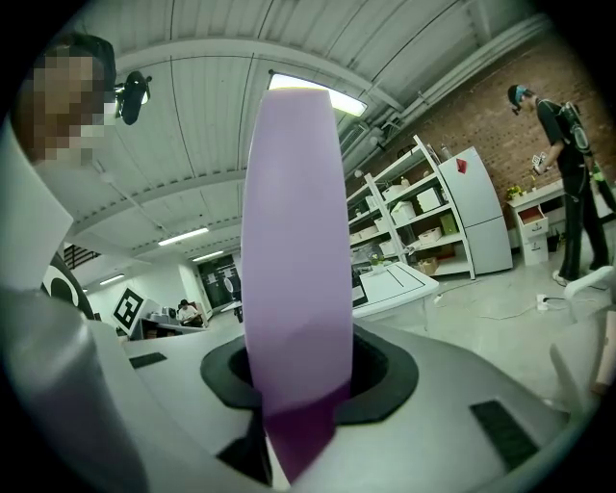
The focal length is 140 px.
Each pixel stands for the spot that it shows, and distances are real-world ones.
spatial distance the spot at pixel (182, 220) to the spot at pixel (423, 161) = 5.28 m
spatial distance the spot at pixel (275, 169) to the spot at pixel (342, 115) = 2.78 m
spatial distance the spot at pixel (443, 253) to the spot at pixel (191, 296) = 7.28 m
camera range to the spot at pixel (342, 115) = 1.85 m
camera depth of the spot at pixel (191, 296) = 4.35 m
